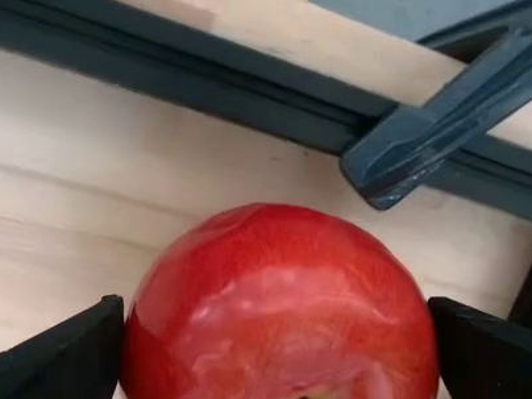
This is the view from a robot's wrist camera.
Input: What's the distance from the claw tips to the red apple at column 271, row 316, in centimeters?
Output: It measures 3.0cm.
